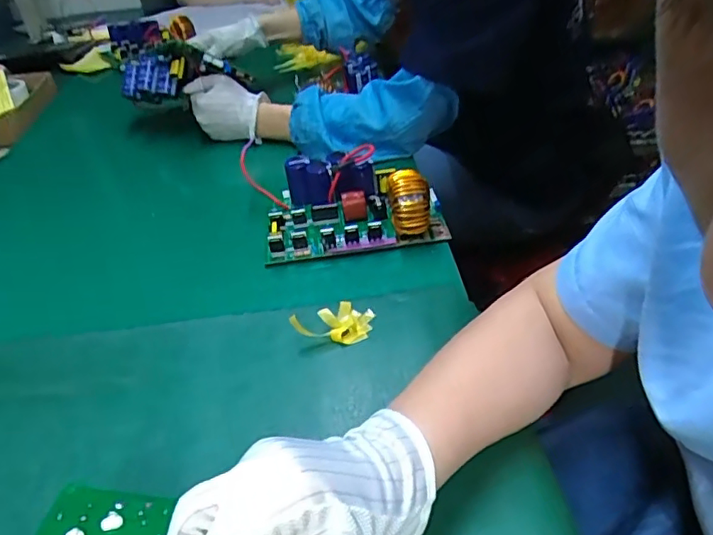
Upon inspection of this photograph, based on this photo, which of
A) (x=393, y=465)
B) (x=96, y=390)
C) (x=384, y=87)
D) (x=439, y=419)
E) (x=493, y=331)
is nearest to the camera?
(x=393, y=465)

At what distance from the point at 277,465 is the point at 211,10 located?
1.432 meters

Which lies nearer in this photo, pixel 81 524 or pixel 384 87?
pixel 81 524

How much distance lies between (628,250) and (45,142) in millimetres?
872

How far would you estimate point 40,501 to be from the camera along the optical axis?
0.386 metres

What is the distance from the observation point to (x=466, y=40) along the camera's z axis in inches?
26.14

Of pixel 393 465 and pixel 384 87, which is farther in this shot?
pixel 384 87

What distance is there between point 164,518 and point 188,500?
0.074 meters

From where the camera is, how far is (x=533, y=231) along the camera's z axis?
978 millimetres

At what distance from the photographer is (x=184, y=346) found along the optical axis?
0.489 m

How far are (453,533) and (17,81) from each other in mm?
981

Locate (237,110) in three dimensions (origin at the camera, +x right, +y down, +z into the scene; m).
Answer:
(-0.167, -0.220, 0.786)

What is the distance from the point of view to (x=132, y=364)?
1.571 ft

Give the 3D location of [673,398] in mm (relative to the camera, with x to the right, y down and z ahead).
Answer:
(183, 76, 320)

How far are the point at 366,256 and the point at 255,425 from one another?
224mm

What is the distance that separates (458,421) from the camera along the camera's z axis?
1.087 feet

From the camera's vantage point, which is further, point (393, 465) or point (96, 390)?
point (96, 390)

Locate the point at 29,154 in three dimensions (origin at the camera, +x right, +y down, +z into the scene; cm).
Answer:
(-50.3, -17.4, 86.5)

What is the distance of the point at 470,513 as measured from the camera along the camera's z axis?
34.6 centimetres

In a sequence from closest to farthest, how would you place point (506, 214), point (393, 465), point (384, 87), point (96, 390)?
point (393, 465) → point (96, 390) → point (384, 87) → point (506, 214)

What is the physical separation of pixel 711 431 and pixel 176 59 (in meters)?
0.739

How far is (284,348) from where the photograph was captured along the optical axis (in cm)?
48.5

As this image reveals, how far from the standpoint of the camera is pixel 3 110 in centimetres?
86.7
